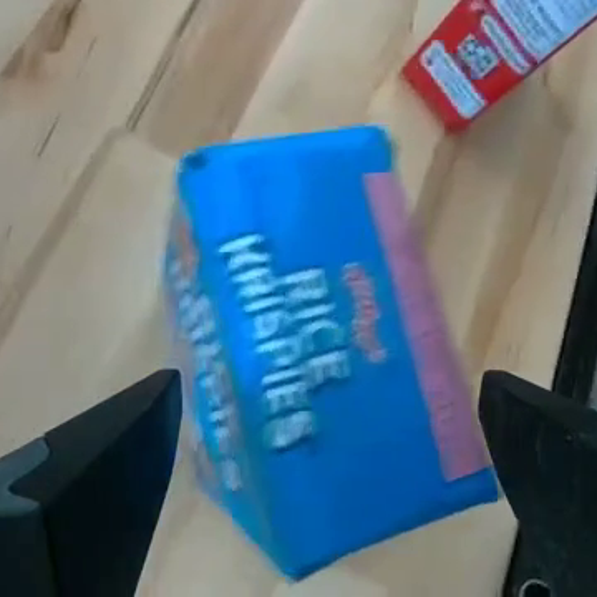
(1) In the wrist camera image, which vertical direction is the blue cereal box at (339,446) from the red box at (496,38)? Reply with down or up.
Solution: down
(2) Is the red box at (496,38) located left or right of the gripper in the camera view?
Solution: right
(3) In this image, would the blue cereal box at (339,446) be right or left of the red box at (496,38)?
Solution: left
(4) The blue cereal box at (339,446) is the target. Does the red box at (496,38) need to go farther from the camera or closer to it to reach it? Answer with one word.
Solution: closer
